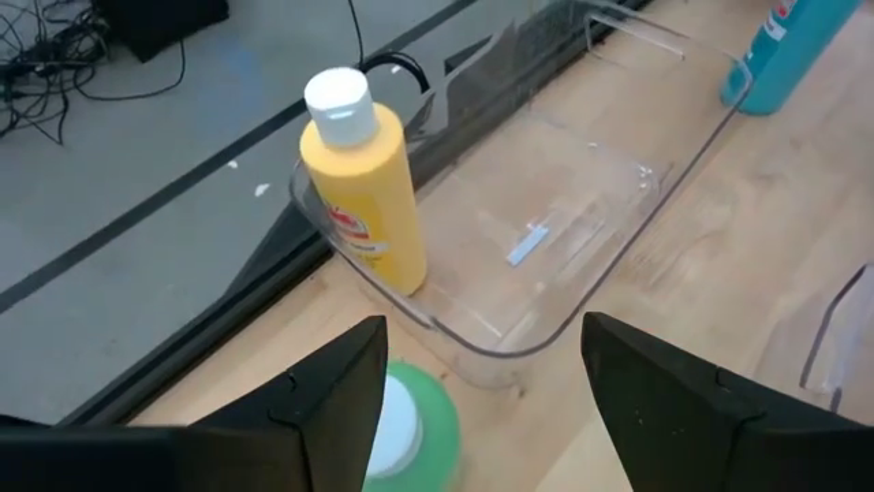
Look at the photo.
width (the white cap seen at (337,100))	1.1 inches
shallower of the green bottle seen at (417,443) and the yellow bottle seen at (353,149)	The green bottle
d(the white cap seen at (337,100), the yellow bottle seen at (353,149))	0.9 inches
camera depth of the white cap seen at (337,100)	7.4 inches
